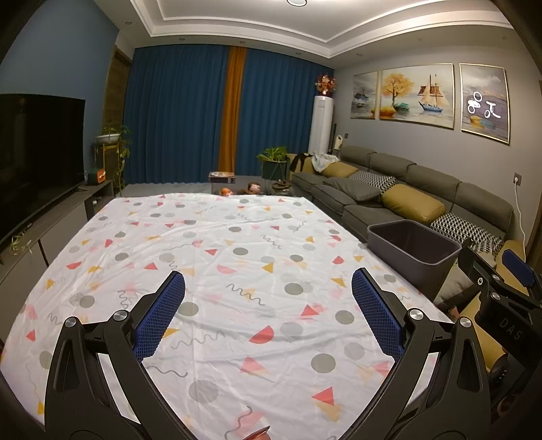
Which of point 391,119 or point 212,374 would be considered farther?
point 391,119

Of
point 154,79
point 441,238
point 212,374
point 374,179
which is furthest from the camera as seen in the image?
point 154,79

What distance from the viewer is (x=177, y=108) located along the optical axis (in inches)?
106.43

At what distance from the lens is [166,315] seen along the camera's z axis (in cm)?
8.3

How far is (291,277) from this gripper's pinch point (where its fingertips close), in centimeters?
25.2

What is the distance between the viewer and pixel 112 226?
0.440m

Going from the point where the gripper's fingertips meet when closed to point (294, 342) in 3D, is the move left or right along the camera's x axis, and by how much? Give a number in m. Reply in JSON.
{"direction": "right", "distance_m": 0.035}

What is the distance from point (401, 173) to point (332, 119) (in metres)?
2.008

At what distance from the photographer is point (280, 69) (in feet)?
9.516

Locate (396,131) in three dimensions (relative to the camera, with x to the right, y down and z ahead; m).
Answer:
(1.623, -1.066, 2.085)

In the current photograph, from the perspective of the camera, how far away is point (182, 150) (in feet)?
9.764

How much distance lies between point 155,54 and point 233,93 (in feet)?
5.213

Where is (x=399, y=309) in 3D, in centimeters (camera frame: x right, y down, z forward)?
(5.7, 4.1, 7.0)

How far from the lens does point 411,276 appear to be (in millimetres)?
352

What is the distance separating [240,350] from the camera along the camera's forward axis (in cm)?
21.4

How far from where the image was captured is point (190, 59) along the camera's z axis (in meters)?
2.432

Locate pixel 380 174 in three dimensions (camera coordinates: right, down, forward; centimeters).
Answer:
(134.6, -49.0, 219.5)

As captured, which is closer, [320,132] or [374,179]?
[374,179]

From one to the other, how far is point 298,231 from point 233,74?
3264mm

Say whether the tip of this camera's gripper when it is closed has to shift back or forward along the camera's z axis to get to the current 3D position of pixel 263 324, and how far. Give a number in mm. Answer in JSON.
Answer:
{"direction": "forward", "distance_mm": 129}

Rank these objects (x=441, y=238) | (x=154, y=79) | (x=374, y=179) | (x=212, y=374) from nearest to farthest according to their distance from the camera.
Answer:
1. (x=212, y=374)
2. (x=441, y=238)
3. (x=374, y=179)
4. (x=154, y=79)

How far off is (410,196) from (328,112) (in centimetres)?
220.6

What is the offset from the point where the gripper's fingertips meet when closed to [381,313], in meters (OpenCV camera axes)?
(0.050, 0.008, -0.057)

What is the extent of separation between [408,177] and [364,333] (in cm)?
212.5

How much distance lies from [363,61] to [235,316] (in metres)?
3.684

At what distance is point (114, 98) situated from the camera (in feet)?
6.467
